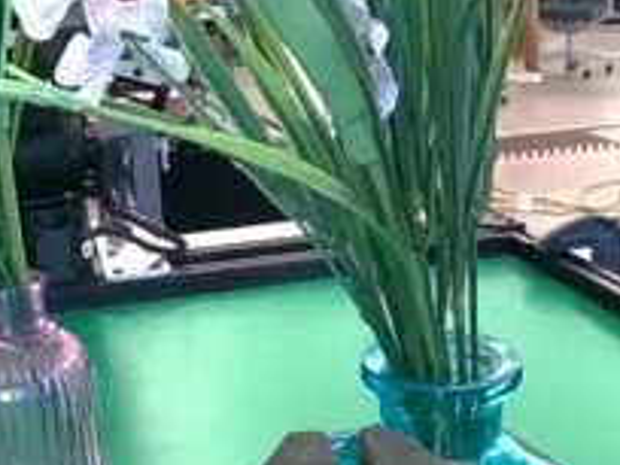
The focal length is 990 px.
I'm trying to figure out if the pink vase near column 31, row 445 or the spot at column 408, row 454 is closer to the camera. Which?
The spot at column 408, row 454 is nearer the lens.
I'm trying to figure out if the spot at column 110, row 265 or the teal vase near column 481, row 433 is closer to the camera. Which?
The teal vase near column 481, row 433 is nearer the lens.
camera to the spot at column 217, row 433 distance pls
That's 53.9 cm.
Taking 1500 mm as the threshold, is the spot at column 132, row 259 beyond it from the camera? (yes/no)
no
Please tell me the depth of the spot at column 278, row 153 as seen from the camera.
The camera is 24.1 cm from the spot at column 278, row 153.
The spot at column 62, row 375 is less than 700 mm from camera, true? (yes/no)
yes
